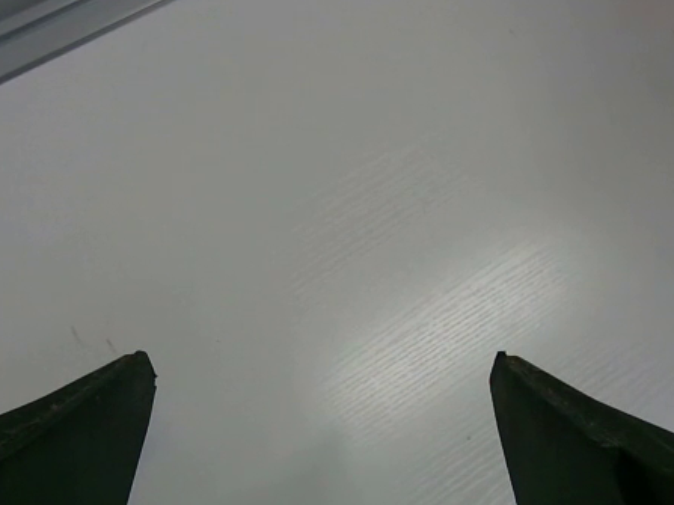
Judging from the image, how far is point column 511, row 261 from point column 150, row 249 (centimetres)? Roughly is fine. Say it as you would aloud.
twenty-four centimetres
Camera-to-point column 74, row 291 range (centimetres)? Roughly is fine. Say it as you would aloud.
thirty-seven centimetres
depth of point column 520, row 86
(Unit: centimetres) Roughly is fine. Say it as you would aloud.
forty-four centimetres
please estimate depth for point column 511, row 261
(Unit: centimetres) Roughly is fine. Say it as you would aloud.
thirty-nine centimetres
